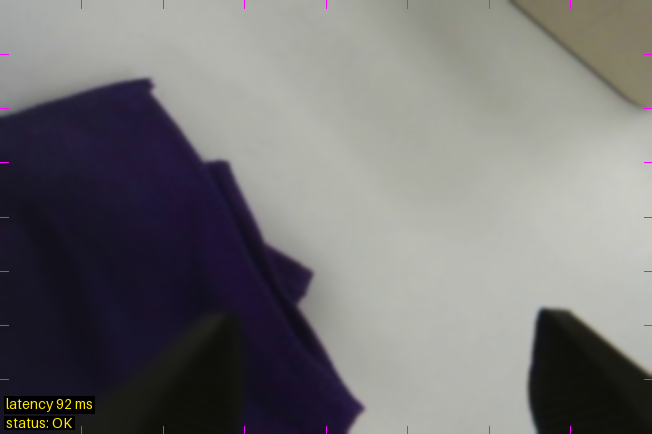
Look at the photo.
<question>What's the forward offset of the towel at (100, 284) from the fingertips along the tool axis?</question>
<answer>8.0cm.</answer>
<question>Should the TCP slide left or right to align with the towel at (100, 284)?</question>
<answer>Left.</answer>
